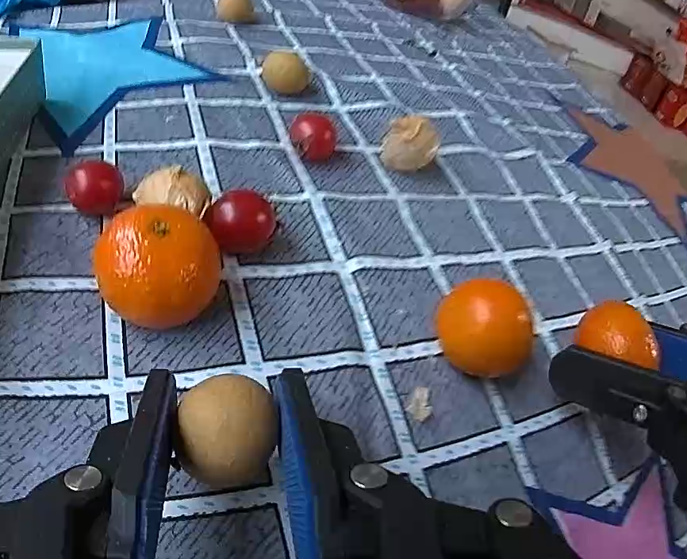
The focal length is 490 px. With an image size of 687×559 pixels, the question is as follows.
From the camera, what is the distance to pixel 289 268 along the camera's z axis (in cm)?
17.8

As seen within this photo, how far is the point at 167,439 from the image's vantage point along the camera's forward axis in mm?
94

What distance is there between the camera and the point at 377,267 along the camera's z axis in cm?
19.1

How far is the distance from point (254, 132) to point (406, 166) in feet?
0.250

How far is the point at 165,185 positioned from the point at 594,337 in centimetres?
16.0

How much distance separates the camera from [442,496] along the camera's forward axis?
0.454ft

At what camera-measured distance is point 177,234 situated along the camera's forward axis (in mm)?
133

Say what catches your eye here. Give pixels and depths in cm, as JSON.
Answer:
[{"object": "round tan fruit", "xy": [228, 428], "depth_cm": 9.9}, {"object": "checked desk", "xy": [420, 446], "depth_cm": 14.7}]

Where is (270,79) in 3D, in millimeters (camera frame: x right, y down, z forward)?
(-37, -111, 252)

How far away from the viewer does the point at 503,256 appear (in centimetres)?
22.1

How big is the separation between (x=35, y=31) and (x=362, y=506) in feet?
1.111

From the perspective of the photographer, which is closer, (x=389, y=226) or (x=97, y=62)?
(x=389, y=226)

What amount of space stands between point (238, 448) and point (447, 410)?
0.275ft

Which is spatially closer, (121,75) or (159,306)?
(159,306)

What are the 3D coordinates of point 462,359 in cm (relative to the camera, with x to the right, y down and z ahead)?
(4.1, 2.6, 16.0)

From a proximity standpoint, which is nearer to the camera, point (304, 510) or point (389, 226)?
point (304, 510)

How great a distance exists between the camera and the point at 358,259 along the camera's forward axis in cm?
18.9

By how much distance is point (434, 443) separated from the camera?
0.150 m
